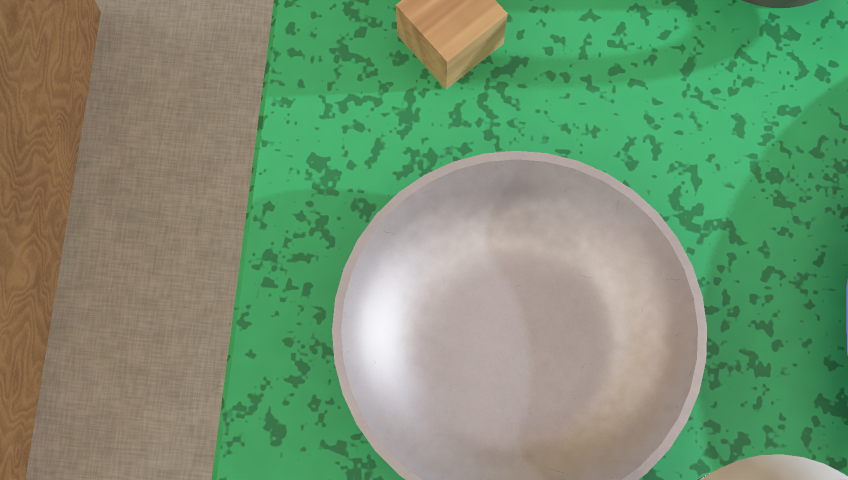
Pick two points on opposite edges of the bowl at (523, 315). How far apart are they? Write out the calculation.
Physical size ≈ 12.2 cm
Edge pixels: (333, 315), (704, 315)
Apparent size = 704 − 333 = 371 px
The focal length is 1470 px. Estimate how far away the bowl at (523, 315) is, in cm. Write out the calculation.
Depth = focal length × physical size / apparent size = 1470 × 12.2 / 371 = 48.3 cm
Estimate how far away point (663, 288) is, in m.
0.495
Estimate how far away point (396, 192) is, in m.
0.520
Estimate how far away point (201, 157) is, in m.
1.440
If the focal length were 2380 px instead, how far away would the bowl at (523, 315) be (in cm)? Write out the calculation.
Depth = focal length × physical size / apparent size = 2380 × 12.2 / 371 = 78.3 cm
